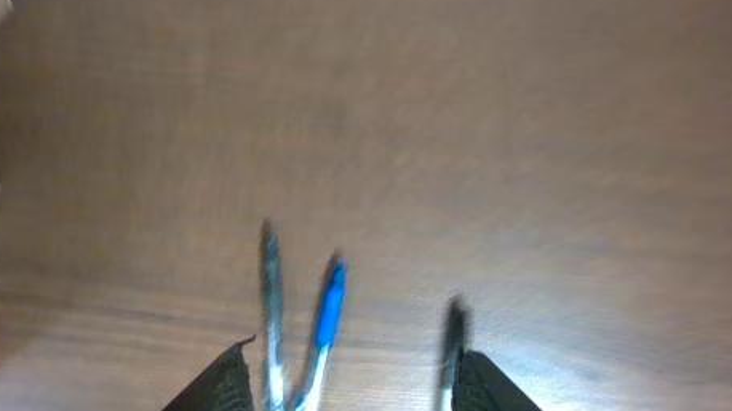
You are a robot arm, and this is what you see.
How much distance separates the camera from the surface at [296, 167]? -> 14.0 inches
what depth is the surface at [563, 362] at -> 14.9 inches
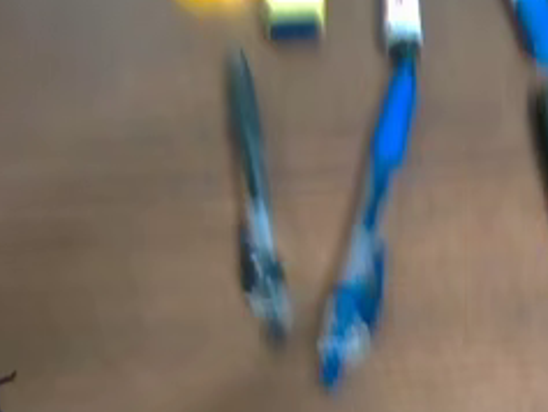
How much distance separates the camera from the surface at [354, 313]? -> 9.6 inches
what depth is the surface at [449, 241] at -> 10.3 inches
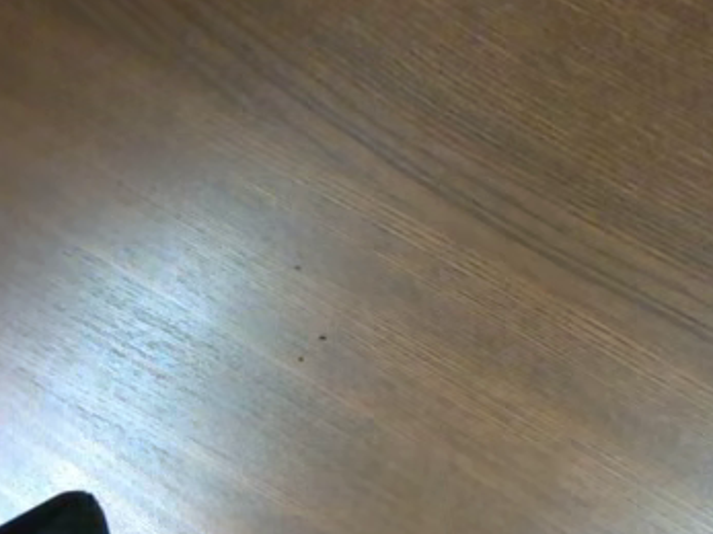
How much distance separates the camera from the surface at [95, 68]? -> 12.0 inches
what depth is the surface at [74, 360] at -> 14.5 inches
